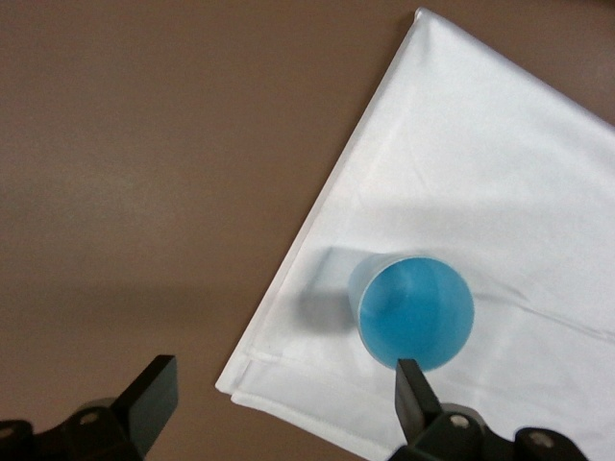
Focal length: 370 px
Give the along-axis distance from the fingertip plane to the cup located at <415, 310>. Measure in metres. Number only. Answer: 0.139
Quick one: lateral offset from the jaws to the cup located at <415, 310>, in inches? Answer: right: 3.8
